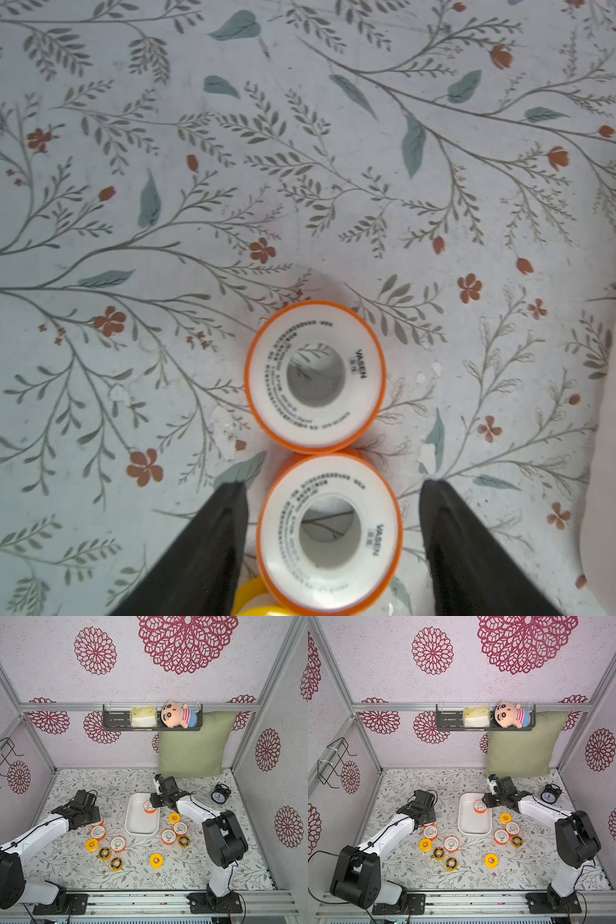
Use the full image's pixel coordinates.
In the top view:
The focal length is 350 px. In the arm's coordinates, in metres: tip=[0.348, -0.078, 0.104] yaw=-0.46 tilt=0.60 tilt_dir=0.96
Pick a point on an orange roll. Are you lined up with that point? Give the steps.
Orange roll: at (329, 532)
Where the gripper would land if lowered straight down: (329, 434)
Offset right in the image ≈ 0.002 m
Offset up in the image ≈ -0.053 m
Image right, in the arm's axes = (cos(yaw), sin(yaw)) = (cos(-0.46), sin(-0.46)) = (0.896, -0.444)
Image up, in the arm's axes = (-sin(yaw), cos(yaw)) = (0.444, 0.896)
Move = offset right × image right + offset up × image up = 0.002 × (0.896, -0.444) + (-0.053) × (0.444, 0.896) = (-0.022, -0.048) m
Goal = tip + move = (0.348, -0.078) + (-0.022, -0.048) = (0.326, -0.126) m
Distance to move = √((-0.022)² + (-0.048)²) = 0.053 m
Lined up (within 0.02 m)? 0.053 ≥ 0.02, so no
